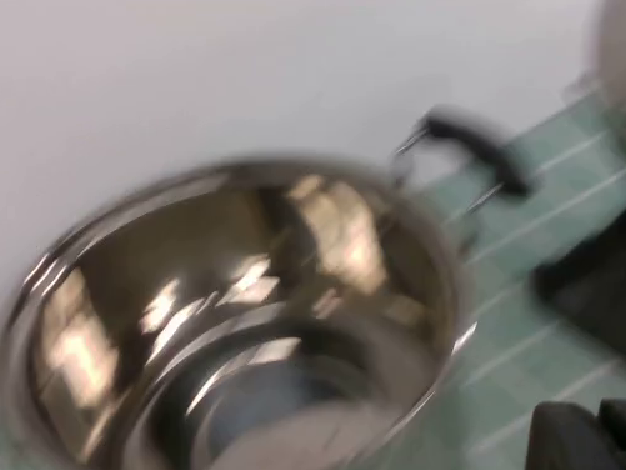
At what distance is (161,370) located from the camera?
458 mm

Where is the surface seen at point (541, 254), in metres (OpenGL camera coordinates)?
(0.153, -0.013, -0.512)

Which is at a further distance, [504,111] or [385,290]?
[504,111]

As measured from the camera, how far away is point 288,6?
17.31 inches

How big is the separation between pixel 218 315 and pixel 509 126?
0.280 m

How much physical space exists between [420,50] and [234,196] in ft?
0.548

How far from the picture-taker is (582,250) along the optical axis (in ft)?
1.620

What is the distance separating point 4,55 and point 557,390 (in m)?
0.342

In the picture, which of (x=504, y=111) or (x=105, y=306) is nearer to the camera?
(x=105, y=306)

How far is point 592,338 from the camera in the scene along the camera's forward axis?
0.446 meters

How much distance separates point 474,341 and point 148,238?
8.14 inches

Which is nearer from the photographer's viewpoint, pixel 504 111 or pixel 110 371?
pixel 110 371

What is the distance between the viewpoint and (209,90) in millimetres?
446

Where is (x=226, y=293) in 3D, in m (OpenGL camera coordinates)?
(-0.055, -0.037, -0.476)

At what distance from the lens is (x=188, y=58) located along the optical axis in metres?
0.426

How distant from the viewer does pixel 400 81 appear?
20.30 inches

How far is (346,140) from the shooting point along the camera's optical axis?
1.702 feet

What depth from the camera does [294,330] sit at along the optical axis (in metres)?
0.480

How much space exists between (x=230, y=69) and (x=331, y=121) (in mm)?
88

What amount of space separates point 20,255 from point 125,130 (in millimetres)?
95

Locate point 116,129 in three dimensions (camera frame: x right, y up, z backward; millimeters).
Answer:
(-110, 59, -425)
